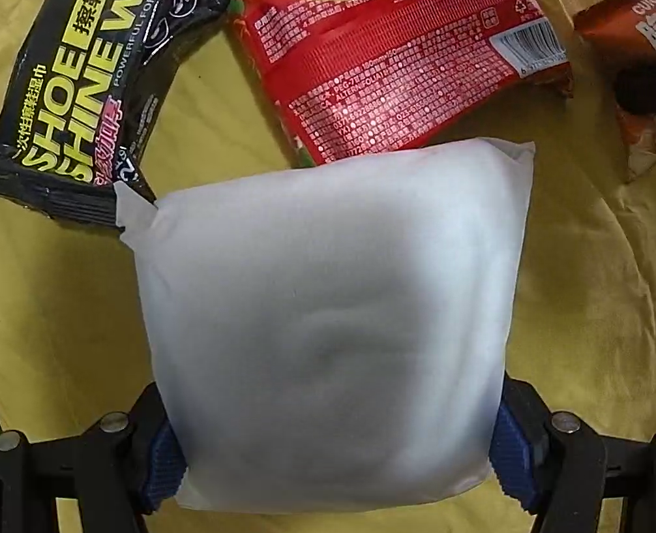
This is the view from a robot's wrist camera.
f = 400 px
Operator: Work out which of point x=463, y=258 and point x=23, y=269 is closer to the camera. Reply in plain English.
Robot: Comparing point x=463, y=258 with point x=23, y=269, the nearer to the camera is point x=463, y=258.
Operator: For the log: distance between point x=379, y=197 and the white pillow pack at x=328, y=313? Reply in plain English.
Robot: As the crow flies, point x=379, y=197 to the white pillow pack at x=328, y=313 is 2.6 cm.
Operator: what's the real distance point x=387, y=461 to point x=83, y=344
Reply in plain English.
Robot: The estimated distance from point x=83, y=344 to point x=387, y=461 is 13.0 cm.
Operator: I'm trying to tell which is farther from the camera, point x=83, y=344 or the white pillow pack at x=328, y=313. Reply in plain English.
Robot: In terms of distance to the camera, between point x=83, y=344 and the white pillow pack at x=328, y=313 the larger belongs to point x=83, y=344.
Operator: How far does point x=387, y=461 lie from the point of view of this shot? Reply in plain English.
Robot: In camera coordinates, point x=387, y=461 has a depth of 8.7 cm.
